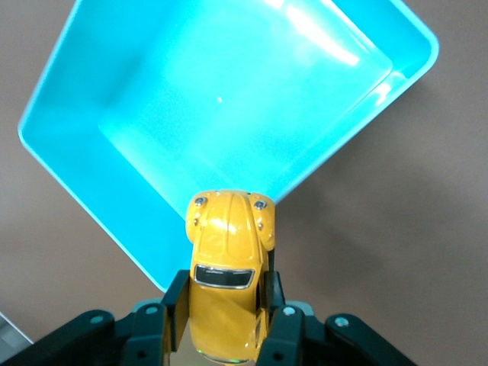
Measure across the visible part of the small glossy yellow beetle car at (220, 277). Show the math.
Actual size ≈ 3.4 cm
Endpoints: (191, 277), (262, 277)
Apparent size = 262 - 191 = 71 px
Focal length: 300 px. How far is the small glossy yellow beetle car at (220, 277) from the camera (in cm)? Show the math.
Distance = focal length * actual size / apparent size = 300 * 3.4 / 71 = 14.4 cm
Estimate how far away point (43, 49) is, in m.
0.394
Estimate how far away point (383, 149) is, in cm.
30.4
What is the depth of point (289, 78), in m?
0.312
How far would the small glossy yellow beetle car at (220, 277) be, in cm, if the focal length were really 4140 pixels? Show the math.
Distance = focal length * actual size / apparent size = 4140 * 3.4 / 71 = 198.3 cm
